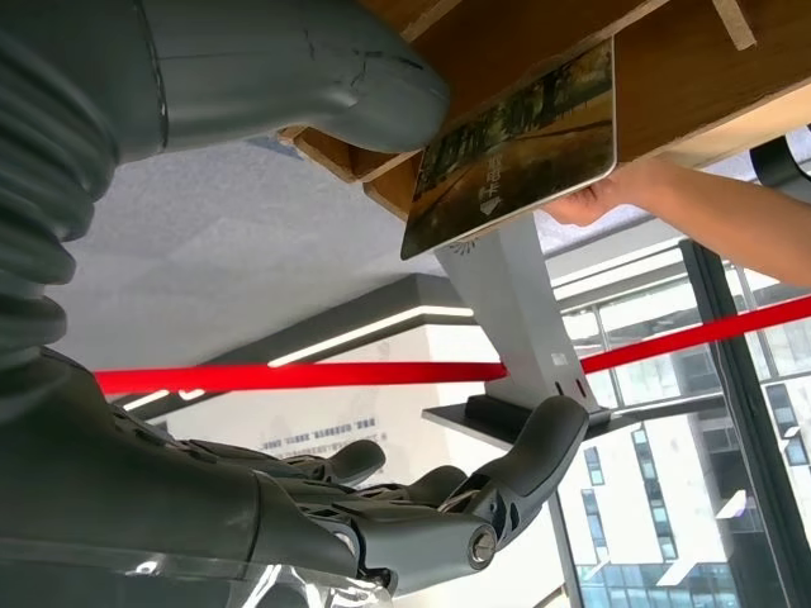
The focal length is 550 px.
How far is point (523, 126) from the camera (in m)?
0.12
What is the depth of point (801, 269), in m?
0.52
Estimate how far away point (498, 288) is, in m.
1.22
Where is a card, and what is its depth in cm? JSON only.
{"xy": [531, 151], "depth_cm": 11.3}
